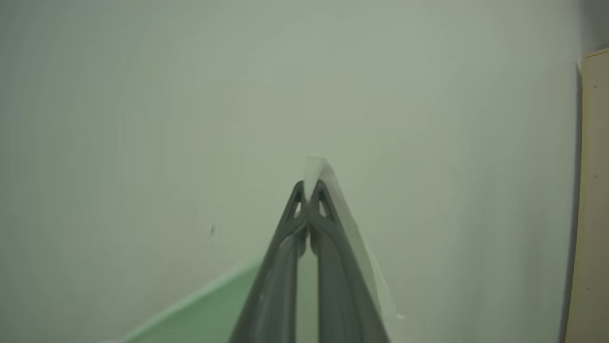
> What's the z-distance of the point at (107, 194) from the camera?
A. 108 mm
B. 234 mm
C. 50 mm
B
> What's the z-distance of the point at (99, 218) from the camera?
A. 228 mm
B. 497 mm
A
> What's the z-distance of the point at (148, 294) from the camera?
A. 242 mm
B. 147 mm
A
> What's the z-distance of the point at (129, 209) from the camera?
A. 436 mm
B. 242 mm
B
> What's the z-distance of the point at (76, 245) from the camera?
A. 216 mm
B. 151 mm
A
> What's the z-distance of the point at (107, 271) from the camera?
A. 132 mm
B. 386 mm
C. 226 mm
C
